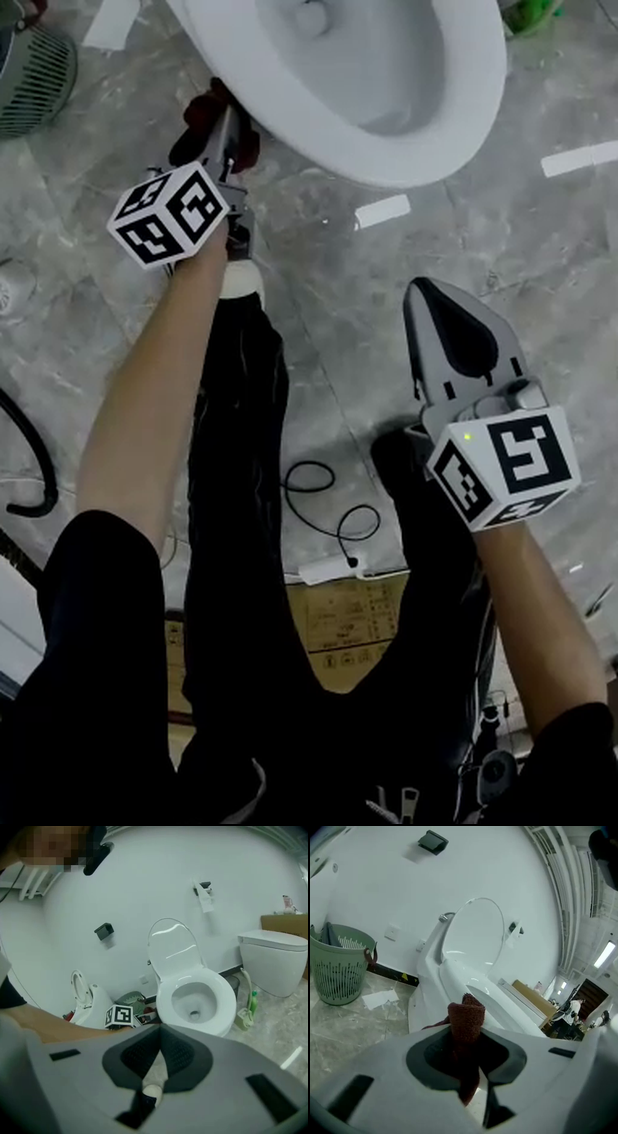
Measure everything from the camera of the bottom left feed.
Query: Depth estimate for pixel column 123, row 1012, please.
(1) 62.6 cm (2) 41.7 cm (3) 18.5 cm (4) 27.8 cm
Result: 4
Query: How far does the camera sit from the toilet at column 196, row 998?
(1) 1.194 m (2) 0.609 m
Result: 2
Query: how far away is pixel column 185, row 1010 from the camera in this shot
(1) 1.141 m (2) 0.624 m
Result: 2
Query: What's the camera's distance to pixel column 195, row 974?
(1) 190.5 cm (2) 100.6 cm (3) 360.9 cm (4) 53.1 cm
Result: 4
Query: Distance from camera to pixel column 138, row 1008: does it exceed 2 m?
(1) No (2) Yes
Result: 1
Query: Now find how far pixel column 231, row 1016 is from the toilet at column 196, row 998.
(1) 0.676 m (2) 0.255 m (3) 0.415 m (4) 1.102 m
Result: 3
